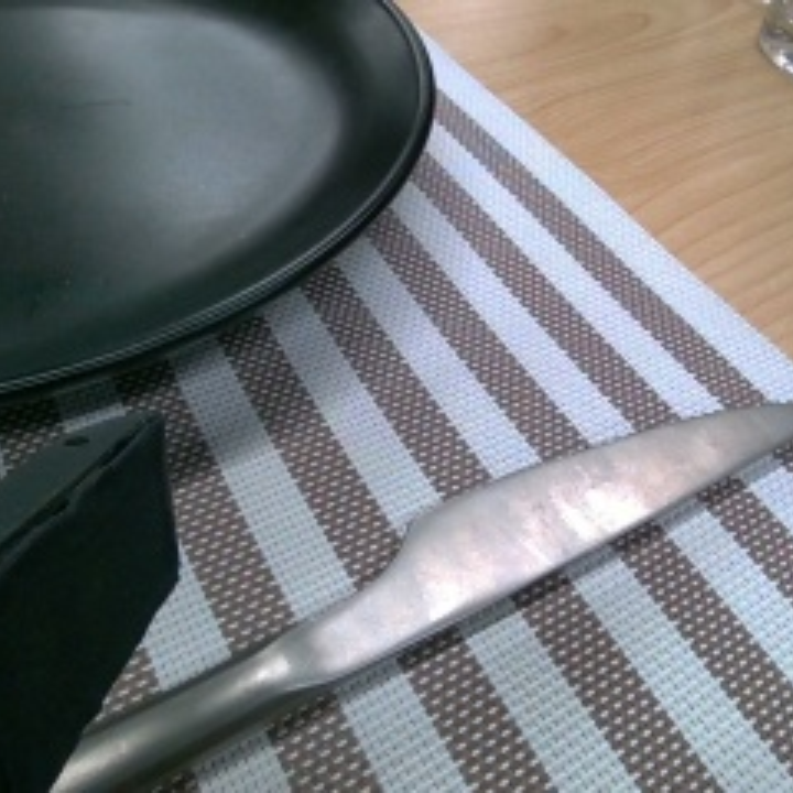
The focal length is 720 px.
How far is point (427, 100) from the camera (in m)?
0.173
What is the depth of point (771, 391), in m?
0.165
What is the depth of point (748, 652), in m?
0.125
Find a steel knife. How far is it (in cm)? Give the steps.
Location: (550, 536)
Opposite edges: (410, 527), (459, 620)
Span in pixels = sqrt((459 - 410)^2 + (620 - 527)^2) = 105 px
True span ≈ 1.9 cm
Distance = focal length * true span / span in pixels = 720 * 1.9 / 105 = 13.0 cm
